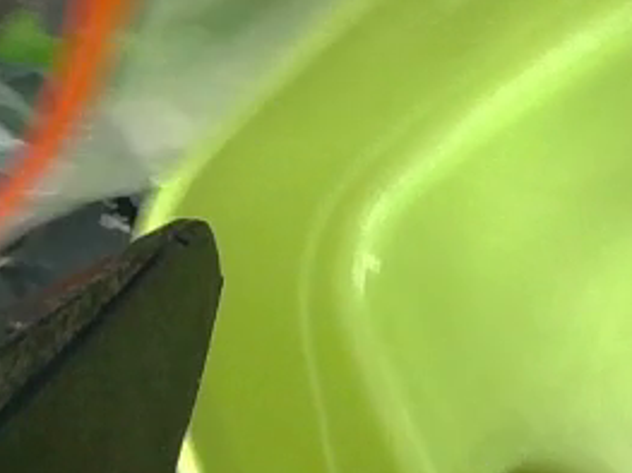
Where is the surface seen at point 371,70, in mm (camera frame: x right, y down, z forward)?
(17, -51, 319)

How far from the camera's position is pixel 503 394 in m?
0.349

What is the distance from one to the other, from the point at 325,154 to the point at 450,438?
0.344 ft

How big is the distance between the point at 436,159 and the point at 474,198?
0.020 m

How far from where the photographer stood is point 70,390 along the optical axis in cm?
11.0

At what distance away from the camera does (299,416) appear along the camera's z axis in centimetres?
35.0

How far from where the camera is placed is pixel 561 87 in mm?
331

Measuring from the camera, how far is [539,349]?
1.118 feet

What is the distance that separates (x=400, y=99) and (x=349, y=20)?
5.5 cm

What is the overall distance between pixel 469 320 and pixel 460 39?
9.6 cm

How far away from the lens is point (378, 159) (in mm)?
359

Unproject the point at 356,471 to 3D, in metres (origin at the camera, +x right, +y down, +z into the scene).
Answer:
(0.015, 0.077, 0.356)

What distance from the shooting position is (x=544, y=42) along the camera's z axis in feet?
1.078

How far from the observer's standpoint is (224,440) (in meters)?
0.325

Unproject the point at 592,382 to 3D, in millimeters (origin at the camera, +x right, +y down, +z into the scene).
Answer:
(89, 47, 332)

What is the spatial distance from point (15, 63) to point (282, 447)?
0.148m

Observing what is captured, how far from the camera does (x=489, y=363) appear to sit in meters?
0.350

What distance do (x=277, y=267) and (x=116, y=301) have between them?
0.242 meters
